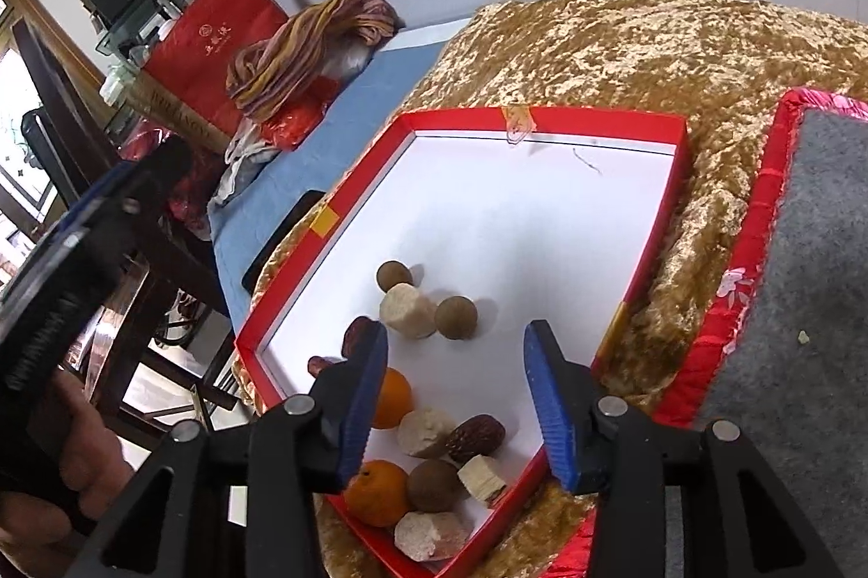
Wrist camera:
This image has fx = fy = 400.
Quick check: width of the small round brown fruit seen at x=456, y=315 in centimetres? 2.2
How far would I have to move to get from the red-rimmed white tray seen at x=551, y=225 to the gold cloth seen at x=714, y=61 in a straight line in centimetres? 16.8
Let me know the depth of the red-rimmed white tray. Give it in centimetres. 22.2
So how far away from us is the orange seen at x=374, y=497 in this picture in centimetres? 14.4
